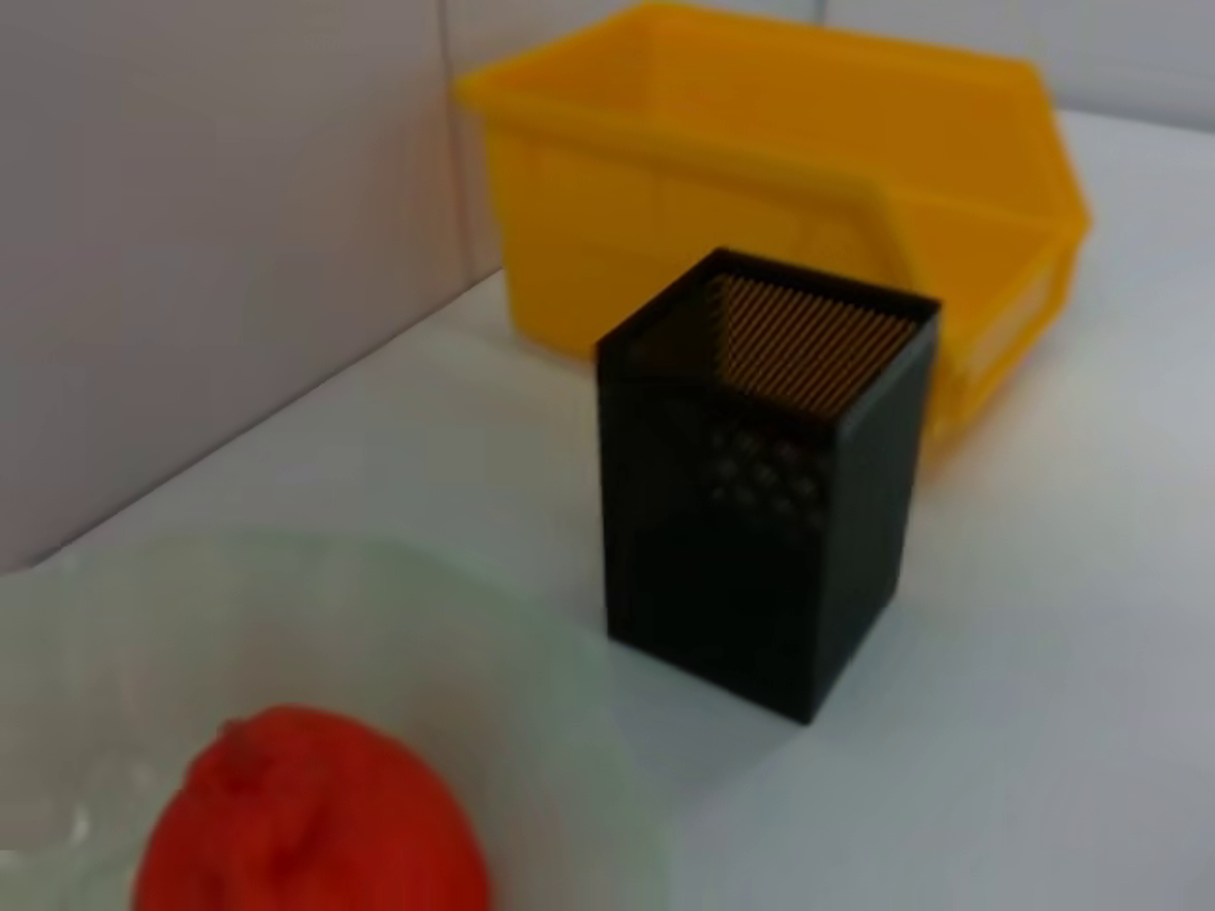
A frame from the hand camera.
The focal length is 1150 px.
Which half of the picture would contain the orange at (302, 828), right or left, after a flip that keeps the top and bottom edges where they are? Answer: right
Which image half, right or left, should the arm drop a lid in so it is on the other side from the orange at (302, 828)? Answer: right
